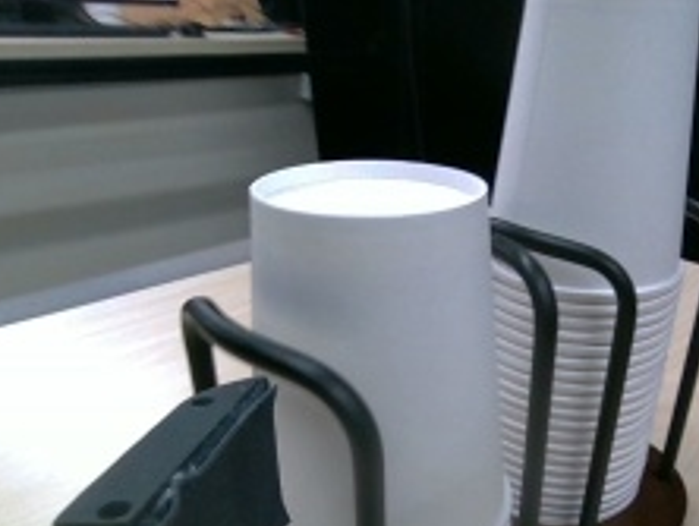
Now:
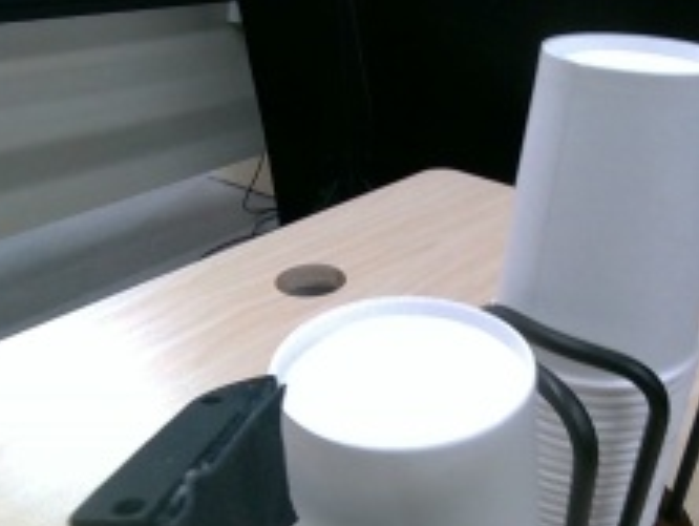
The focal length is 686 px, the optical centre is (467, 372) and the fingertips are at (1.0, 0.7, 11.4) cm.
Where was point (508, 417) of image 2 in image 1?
[452, 208]
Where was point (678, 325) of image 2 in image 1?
[653, 238]
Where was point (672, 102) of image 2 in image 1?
[638, 15]
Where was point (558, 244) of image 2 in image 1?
[539, 154]
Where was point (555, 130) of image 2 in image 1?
[535, 50]
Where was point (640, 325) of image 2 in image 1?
[614, 229]
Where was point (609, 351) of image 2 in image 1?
[580, 244]
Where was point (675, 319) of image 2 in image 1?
[650, 231]
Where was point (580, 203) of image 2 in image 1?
[558, 113]
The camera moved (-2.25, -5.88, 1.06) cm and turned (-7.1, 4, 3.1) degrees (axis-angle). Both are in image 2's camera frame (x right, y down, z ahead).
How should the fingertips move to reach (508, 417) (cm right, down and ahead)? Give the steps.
Same point in image 1: (452, 208)
Lens distortion: small
With the camera's turn undone = (452, 208) rotated by (7.1, -4, -3.1) degrees = (391, 116)
Shift in y = 116 − 417 = -301 px
Pixels from centre = 116 − 372 = -256 px
Depth = (focal length × move down − pixels from centre × move ahead) / shift = (686 × (-5.88) − (-256) × 1.06) / (-301) = (-4033.68 − (-271.36)) / (-301) = -3762.32 / (-301) = 12.5 cm
Right of the camera = (x − centre x) × depth / focal length = (508 − 467) × 12.5 / 686 = 0.7 cm
Down from the camera = (y − centre y) × depth / focal length = (417 − 372) × 12.5 / 686 = 0.8 cm
From the fingertips = (right, down, depth) − fingertips = (0.7, 0.8, 12.5) − (1.0, 0.7, 11.4) = (-0.3, 0.1, 1.1) cm
If I closed now, would that point be between the fingertips? maybe
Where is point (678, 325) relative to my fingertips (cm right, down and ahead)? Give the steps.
Same point in image 1: (653, 238)
Lens distortion: small
With the camera's turn undone = (653, 238) rotated by (7.1, -4, -3.1) degrees = (598, 141)
Shift in y = 141 − 325 = -184 px
Pixels from centre = 141 − 372 = -231 px
Depth = (focal length × move down − pixels from centre × move ahead) / shift = (686 × (-5.88) − (-231) × 1.06) / (-184) = (-4033.68 − (-244.86)) / (-184) = -3788.82 / (-184) = 20.6 cm
Right of the camera = (x − centre x) × depth / focal length = (678 − 467) × 20.6 / 686 = 6.3 cm
Down from the camera = (y − centre y) × depth / focal length = (325 − 372) × 20.6 / 686 = -1.4 cm
From the fingertips = (right, down, depth) − fingertips = (6.3, -1.4, 20.6) − (1.0, 0.7, 11.4) = (5.3, -2.1, 9.2) cm
If I closed now, would that point be between the fingertips? no
